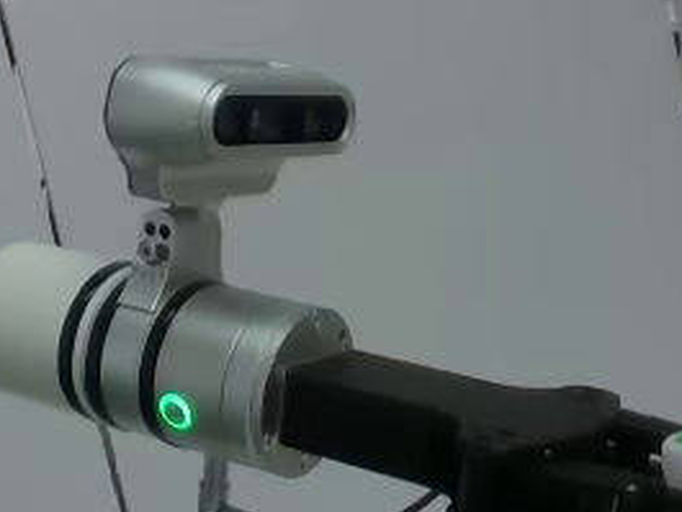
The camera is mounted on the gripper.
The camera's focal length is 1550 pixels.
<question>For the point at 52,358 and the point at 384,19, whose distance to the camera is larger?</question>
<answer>the point at 384,19</answer>
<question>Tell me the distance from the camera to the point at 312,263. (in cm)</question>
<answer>92.9 centimeters</answer>
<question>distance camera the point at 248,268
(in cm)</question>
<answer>92.1 centimeters</answer>
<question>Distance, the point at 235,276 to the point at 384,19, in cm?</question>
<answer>17.9 centimeters</answer>
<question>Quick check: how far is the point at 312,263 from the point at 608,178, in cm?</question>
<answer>19.6 centimeters</answer>
